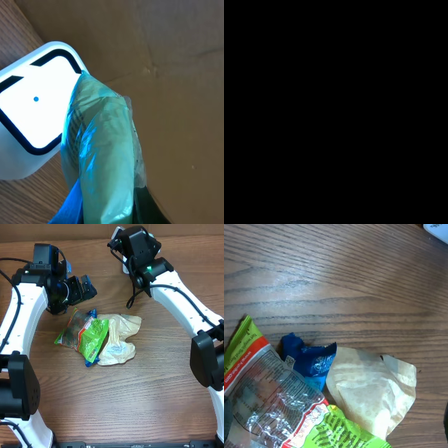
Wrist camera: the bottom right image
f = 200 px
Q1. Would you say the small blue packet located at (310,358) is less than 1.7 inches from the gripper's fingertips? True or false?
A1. false

